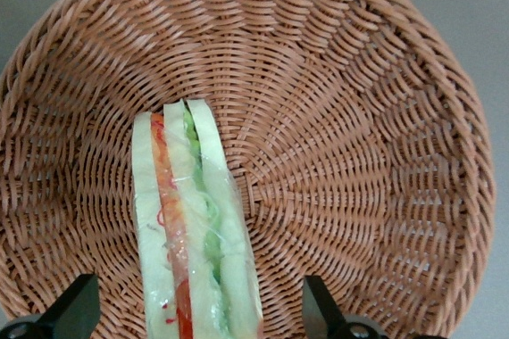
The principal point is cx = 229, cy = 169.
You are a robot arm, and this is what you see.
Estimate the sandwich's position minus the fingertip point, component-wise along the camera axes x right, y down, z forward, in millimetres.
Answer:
(-2, -19, -14)
